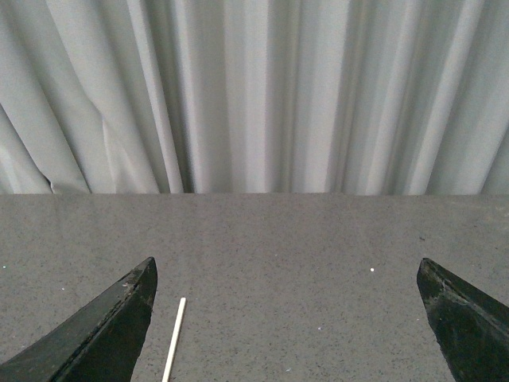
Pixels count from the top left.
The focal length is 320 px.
Operator: Please report the distance between the lens and the stick at pixel (183, 300). [cm]
Robot: 44.3 cm.
Operator: Work out how much the end effector should move sideways and vertically to point at the stick at pixel (183, 300). [cm]
Robot: Left by 10.9 cm, down by 28.0 cm.
